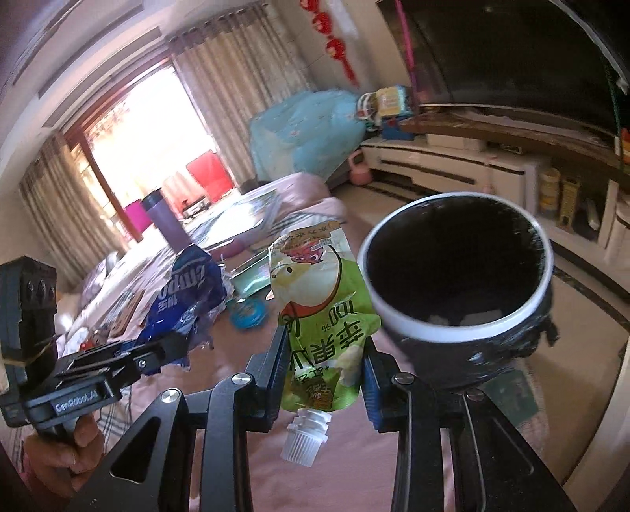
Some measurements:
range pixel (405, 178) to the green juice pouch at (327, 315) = 145.6 centimeters
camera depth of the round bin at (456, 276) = 29.2 centimeters
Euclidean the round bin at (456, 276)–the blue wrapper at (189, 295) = 31.0 centimeters
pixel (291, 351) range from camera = 10.5 centimeters
